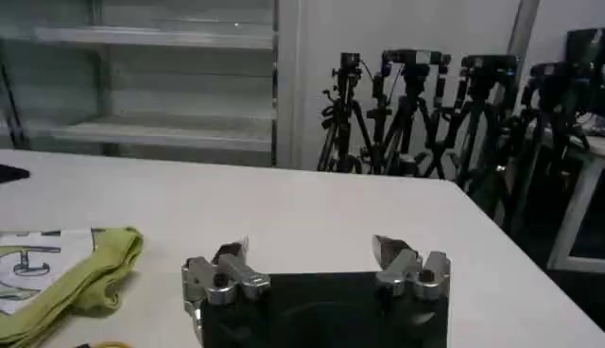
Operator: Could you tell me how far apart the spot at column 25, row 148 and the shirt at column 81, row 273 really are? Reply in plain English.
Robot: They're about 1.21 metres apart.
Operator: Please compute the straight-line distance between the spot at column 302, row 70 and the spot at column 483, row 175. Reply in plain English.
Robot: I'd say 0.97 metres.
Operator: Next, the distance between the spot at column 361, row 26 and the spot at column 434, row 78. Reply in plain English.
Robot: They're about 0.44 metres apart.
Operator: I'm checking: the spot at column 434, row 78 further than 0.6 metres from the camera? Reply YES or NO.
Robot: YES.
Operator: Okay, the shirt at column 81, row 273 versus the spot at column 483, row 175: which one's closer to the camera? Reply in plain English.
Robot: That's the shirt at column 81, row 273.
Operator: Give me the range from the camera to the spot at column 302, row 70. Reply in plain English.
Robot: I'd say 1.59 metres.
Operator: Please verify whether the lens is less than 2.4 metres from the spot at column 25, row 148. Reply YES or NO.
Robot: YES.
